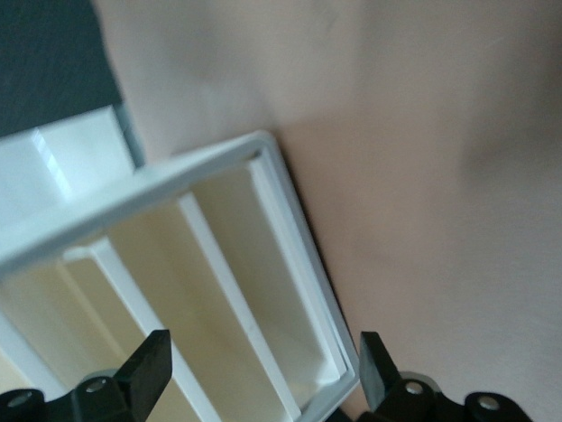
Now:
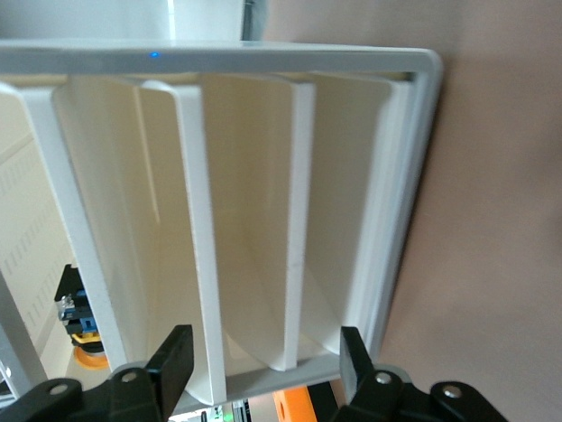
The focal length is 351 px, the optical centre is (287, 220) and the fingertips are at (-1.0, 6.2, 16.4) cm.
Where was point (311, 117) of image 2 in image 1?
[202, 215]
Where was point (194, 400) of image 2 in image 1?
out of view
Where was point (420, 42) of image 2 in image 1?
[252, 124]
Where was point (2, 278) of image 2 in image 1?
out of view
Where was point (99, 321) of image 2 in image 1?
out of view
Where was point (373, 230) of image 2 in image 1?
[297, 270]
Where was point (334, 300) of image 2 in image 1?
[306, 340]
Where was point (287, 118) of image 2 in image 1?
[185, 224]
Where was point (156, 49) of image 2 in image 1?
[62, 228]
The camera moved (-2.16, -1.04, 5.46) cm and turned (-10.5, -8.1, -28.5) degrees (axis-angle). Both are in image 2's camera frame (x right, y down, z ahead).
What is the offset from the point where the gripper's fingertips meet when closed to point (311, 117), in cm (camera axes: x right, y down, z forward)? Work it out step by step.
In image 1: (202, 215)
Lens distortion: small
Without the rotation = (202, 215) rotated by (10.5, 8.1, 28.5) degrees = (278, 125)
Parallax in x = 278 - 311 = -33 px
Pixels from centre = 278 - 287 = -9 px
Depth = (focal length * move right - pixels from centre * move ahead) / parallax = (351 * (-2.16) - (-9) * 5.46) / (-33) = (-758.16 - (-49.14)) / (-33) = -709.02 / (-33) = 21.5 cm
Right of the camera = (x - centre x) * depth / focal length = (311 - 287) * 21.5 / 351 = 1.5 cm
Down from the camera = (y - centre y) * depth / focal length = (117 - 220) * 21.5 / 351 = -6.3 cm
From the fingertips = (right, down, depth) - fingertips = (1.5, -6.3, 21.5) - (-1.0, 6.2, 16.4) = (2.5, -12.5, 5.1) cm
If I closed now, would that point be between the fingertips? no
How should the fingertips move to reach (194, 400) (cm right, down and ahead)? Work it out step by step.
In image 1: out of view, so can't triangulate
Depth by eye ~ 29.5 cm
Right of the camera ~ -7.9 cm
Down from the camera ~ 15.3 cm
From the fingertips = (right, down, depth) - fingertips = (-7.9, 15.3, 29.5) - (-1.0, 6.2, 16.4) = (-6.9, 9.1, 13.1) cm
If I closed now, would that point be between the fingertips? no
